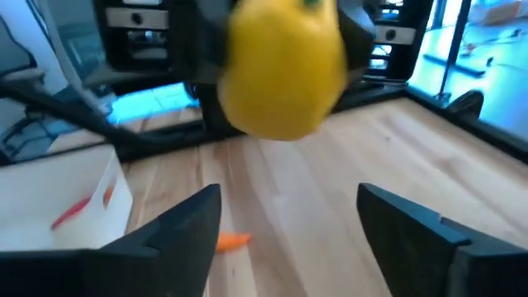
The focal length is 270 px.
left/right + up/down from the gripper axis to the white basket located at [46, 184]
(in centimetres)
left: 31.0 cm and down: 11.5 cm
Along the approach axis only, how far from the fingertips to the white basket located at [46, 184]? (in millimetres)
220 mm
